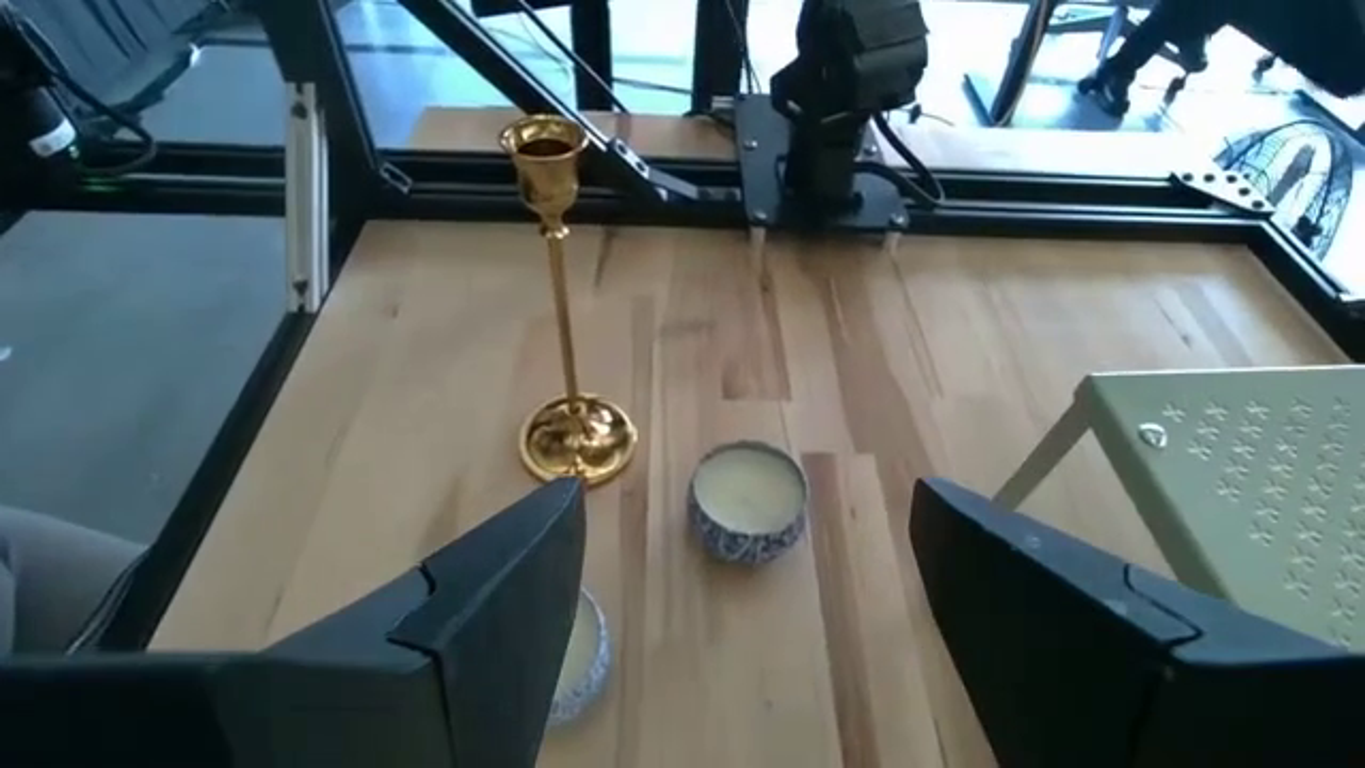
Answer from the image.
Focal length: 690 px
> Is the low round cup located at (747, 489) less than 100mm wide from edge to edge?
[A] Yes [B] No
A
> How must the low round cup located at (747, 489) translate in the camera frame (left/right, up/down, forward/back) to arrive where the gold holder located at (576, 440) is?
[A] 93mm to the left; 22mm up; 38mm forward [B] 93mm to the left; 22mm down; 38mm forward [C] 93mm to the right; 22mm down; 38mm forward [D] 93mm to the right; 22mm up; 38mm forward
A
